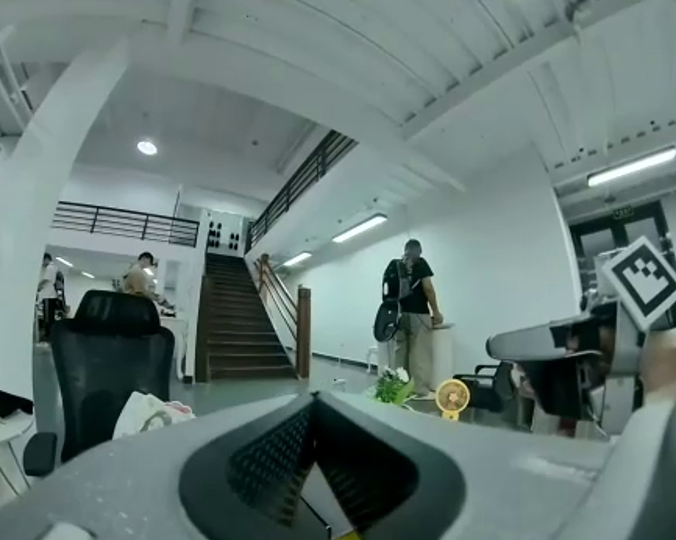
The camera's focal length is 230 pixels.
Operator: I wonder if the spot at pixel 130,415 is further away from the camera than the spot at pixel 494,419. Answer yes or no.
Robot: no
Operator: I wonder if the spot at pixel 213,405 is further away from the camera than the spot at pixel 359,370. Answer yes or no.
Robot: no
Operator: I wonder if the spot at pixel 273,110 is further away from the camera than the spot at pixel 467,231. Answer yes or no.
Robot: yes
Operator: Depth to the spot at pixel 406,209, please. In m, please. Use a full sentence.
Robot: The camera is separated from the spot at pixel 406,209 by 3.51 m.
Operator: How far apart are the spot at pixel 213,405 and the spot at pixel 273,110 in real space, point to point (m)? Use a full sentence.
Robot: Measured in 3D, the distance from the spot at pixel 213,405 to the spot at pixel 273,110 is 5.43 m.
